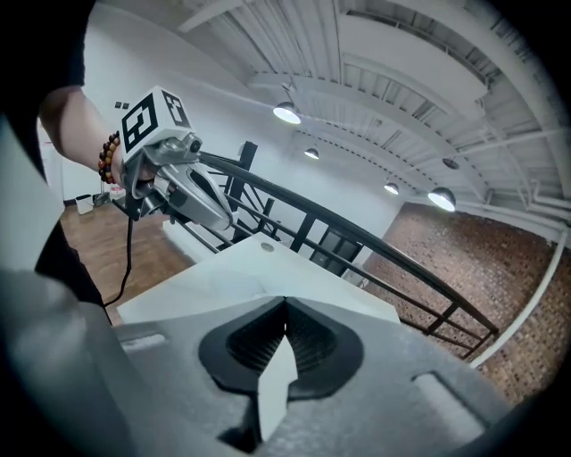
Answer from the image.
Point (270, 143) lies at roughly four hundred fourteen centimetres from the camera.
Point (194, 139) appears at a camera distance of fourteen centimetres.
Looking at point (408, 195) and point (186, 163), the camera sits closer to point (186, 163).
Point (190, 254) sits one hundred twenty-three centimetres from the camera.
